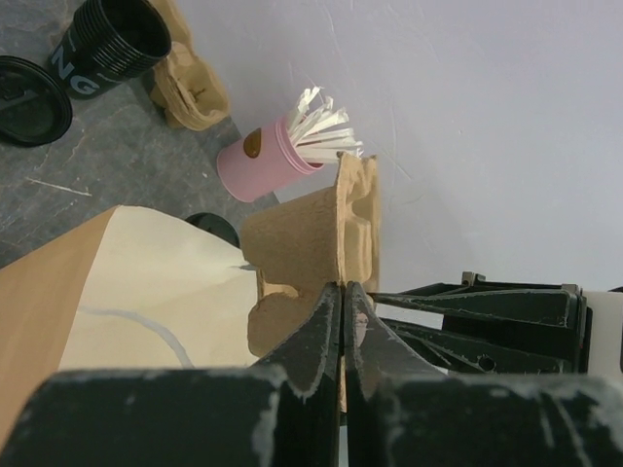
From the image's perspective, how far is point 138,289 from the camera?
0.799ft

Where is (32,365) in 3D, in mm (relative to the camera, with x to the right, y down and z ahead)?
(-130, 62, 207)

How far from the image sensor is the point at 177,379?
0.111 feet

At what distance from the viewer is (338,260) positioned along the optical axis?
0.534ft

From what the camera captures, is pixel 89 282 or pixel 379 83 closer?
pixel 89 282

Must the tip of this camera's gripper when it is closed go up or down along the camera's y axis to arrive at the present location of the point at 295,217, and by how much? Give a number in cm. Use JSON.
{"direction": "up", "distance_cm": 2.6}

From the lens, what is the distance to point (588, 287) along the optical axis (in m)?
0.733

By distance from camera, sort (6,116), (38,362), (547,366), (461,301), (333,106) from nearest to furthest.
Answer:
(38,362)
(547,366)
(461,301)
(6,116)
(333,106)

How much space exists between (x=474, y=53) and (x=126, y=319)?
63.7 centimetres

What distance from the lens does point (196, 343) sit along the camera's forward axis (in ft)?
0.906

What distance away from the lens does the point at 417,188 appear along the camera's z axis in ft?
2.557

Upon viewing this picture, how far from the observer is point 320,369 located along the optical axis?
7.4 centimetres

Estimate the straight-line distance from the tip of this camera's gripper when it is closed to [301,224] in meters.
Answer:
0.043

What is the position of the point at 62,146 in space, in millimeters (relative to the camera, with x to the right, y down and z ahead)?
(-294, -104, 525)

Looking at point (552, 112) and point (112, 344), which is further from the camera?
point (552, 112)

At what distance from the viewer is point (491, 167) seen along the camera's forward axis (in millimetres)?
710

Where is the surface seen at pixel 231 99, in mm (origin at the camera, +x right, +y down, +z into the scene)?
(-157, -265, 851)

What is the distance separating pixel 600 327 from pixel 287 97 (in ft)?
2.249

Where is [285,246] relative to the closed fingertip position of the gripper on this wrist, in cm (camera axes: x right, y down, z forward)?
(-2.2, -1.3, 3.9)

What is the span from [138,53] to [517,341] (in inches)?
18.62

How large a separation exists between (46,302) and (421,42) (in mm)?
641

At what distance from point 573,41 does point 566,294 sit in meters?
0.533

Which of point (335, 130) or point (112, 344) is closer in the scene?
point (112, 344)

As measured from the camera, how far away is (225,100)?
0.696m

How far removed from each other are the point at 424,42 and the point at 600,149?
1.080ft

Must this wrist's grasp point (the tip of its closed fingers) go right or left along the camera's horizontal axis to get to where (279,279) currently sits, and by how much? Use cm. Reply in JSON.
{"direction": "left", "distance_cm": 2.5}

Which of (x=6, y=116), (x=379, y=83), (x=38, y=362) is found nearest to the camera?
(x=38, y=362)
